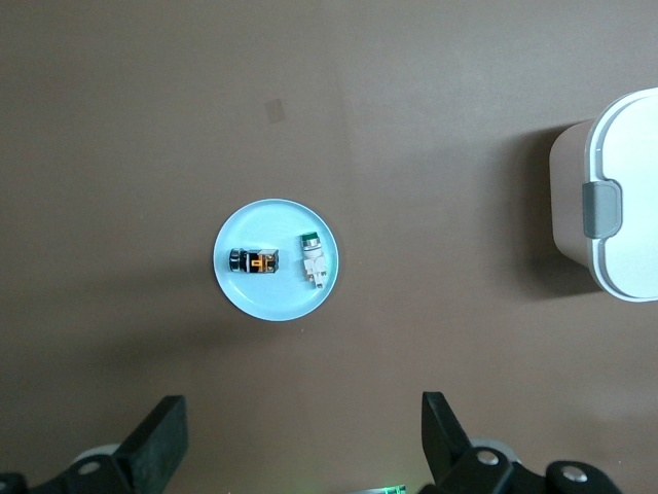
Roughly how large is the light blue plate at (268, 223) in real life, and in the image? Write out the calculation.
True size ~ 18.5 cm
Edges: (214, 259), (338, 259)
Apparent size = 338 - 214 = 124 px
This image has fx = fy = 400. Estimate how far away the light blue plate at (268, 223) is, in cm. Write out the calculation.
Depth = focal length * true size / apparent size = 400 * 18.5 / 124 = 59.7 cm
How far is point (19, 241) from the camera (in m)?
0.59
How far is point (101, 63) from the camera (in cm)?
54.8
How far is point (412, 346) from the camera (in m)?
0.63
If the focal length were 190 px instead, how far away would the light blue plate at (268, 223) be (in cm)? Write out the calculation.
Depth = focal length * true size / apparent size = 190 * 18.5 / 124 = 28.3 cm
